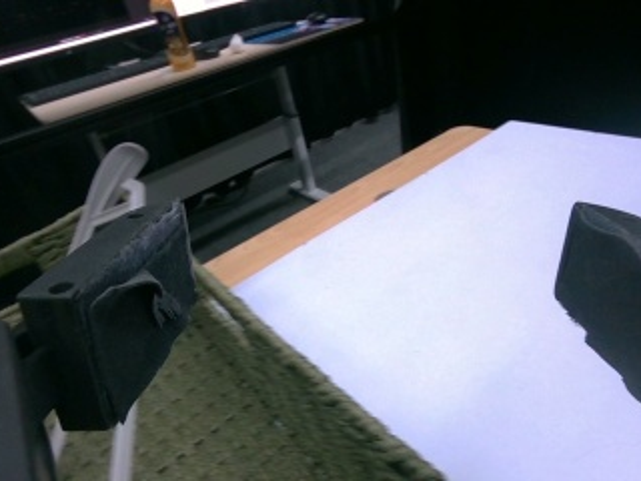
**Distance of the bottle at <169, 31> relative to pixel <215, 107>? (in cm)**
It's about 58.7 centimeters.

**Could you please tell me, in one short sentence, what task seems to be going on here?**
The open gripper seems to be reaching toward a green fabric item beside the table, though the exact task isn't clear.

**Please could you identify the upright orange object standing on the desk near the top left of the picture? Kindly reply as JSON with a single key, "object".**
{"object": "bottle"}

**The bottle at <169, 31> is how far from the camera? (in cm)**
Approximately 118.1 centimeters.

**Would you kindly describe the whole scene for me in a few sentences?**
Two dark gripper fingers frame a view of a wooden-edged table with a white surface, with olive-green textured fabric and a pale plastic-looking piece at the lower left. In the background, a desk holds a keyboard, an orange bottle and a few other small items. Dark curtain-like material and a grey floor are visible behind.

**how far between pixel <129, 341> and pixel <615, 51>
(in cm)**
That's roughly 110.6 centimeters.

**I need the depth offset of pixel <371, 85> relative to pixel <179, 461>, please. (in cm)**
That's about 229.9 centimeters.

